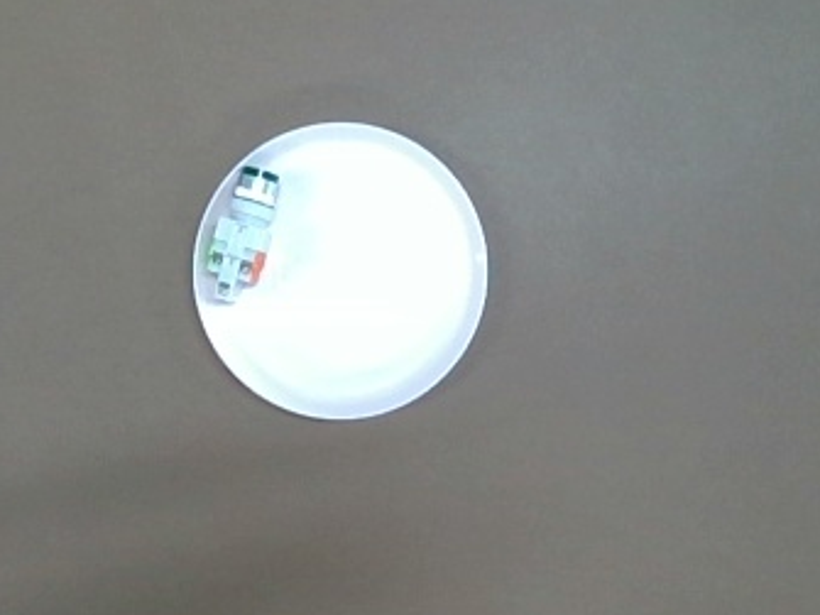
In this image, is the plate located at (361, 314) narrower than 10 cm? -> nope
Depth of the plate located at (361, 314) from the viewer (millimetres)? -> 613 mm
